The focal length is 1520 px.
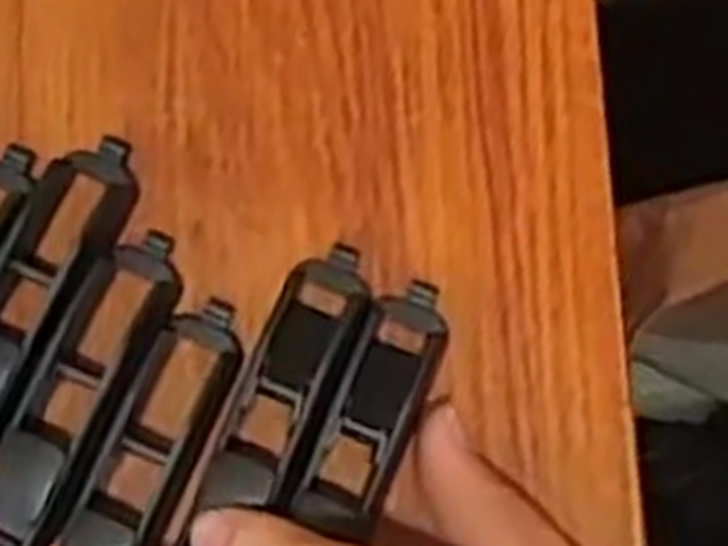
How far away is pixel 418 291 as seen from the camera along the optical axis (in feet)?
1.066

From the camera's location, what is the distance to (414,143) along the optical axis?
1.099ft

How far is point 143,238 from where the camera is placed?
1.086ft

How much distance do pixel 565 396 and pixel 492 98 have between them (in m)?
0.068

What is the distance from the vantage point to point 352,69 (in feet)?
1.111

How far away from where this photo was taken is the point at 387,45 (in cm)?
34.0

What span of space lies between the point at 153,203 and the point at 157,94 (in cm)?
2.5

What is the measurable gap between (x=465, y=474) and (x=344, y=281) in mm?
51

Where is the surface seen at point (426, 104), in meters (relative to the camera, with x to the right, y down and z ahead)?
(0.014, -0.037, 0.337)

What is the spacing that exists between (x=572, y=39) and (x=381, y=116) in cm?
4.6

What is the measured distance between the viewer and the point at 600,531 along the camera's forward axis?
31.5cm

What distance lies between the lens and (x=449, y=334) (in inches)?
12.73

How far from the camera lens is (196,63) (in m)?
0.338

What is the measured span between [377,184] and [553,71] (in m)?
0.047

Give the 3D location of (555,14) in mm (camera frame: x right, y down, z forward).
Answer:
(42, -57, 338)

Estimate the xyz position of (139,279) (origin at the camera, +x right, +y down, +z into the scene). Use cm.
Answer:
(-4.8, 0.1, 32.6)

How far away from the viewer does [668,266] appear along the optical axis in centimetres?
40.7

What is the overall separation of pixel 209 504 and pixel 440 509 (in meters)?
0.046
